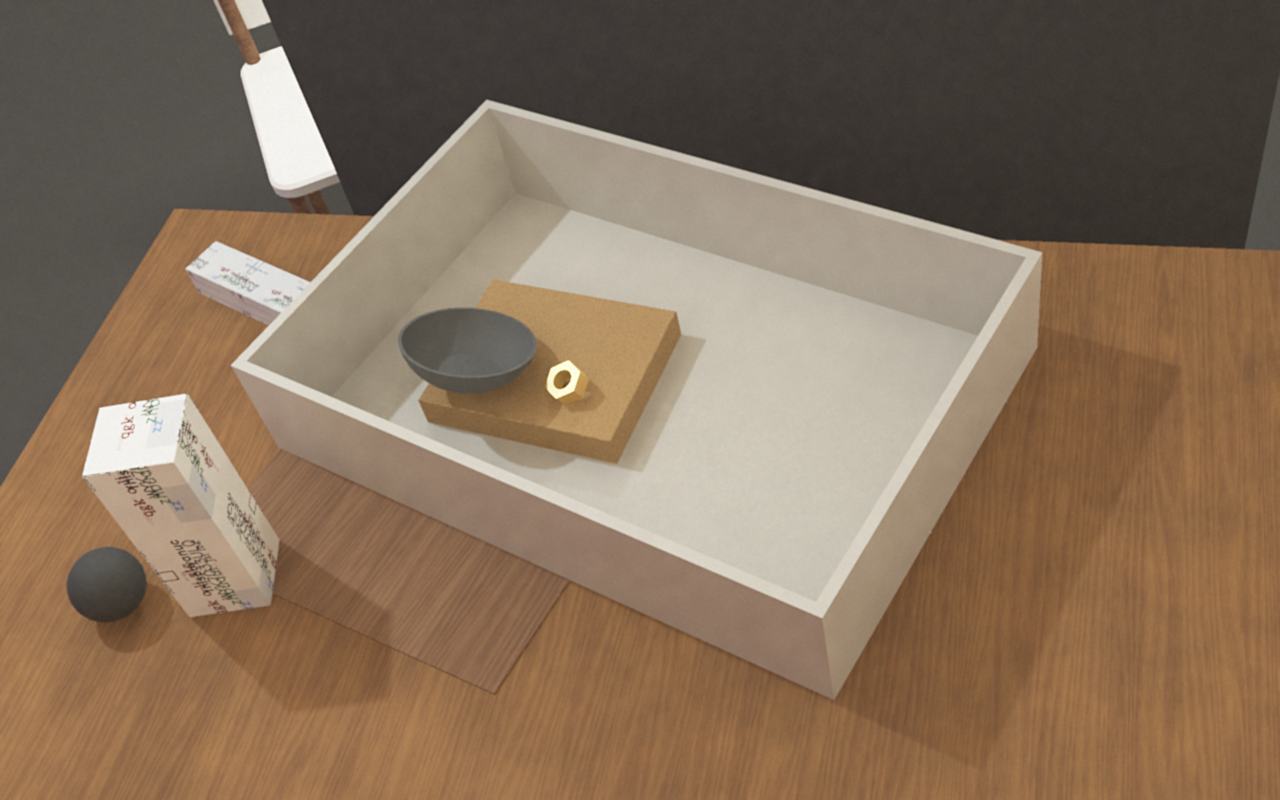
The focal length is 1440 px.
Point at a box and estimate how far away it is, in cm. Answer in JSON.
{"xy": [244, 282], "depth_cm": 149.8}
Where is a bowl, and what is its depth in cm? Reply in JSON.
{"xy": [467, 349], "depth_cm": 136.7}
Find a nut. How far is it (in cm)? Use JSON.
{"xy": [560, 378], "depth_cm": 131.4}
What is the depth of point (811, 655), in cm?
107.7
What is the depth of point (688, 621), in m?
1.156
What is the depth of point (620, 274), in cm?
145.7
